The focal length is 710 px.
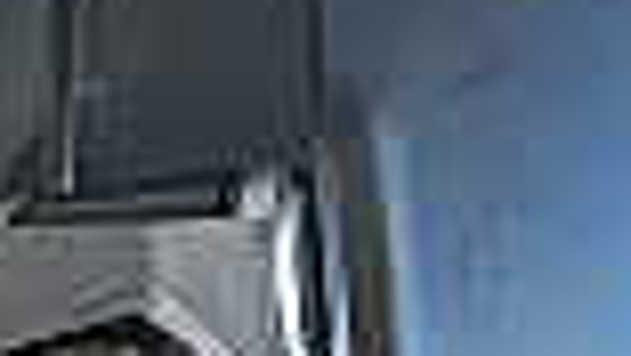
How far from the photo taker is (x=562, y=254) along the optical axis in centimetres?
38.1

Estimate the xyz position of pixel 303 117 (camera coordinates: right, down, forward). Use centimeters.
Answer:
(-0.9, -3.8, 45.2)

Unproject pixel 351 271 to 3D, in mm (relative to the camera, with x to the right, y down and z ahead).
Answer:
(19, 51, 392)

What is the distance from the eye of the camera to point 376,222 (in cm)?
39.7

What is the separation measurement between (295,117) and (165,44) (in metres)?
0.109

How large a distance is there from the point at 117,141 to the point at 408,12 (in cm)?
20.8

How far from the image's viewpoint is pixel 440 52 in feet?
1.356

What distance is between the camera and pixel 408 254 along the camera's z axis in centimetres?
39.1

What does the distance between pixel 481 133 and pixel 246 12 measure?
177 mm

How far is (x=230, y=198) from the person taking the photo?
34.0cm

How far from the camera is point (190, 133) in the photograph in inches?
18.38

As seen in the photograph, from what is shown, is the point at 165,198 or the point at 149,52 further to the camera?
the point at 149,52

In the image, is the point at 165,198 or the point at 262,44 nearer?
the point at 165,198

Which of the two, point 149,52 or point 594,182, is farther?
point 149,52

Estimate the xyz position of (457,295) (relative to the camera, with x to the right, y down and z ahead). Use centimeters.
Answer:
(7.3, 6.2, 38.3)

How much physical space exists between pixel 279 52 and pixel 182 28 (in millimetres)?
74

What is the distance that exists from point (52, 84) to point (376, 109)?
8.79 inches

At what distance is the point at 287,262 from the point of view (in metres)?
0.332

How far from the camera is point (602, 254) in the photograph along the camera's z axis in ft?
1.239

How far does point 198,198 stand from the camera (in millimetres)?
343

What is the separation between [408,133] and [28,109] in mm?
255
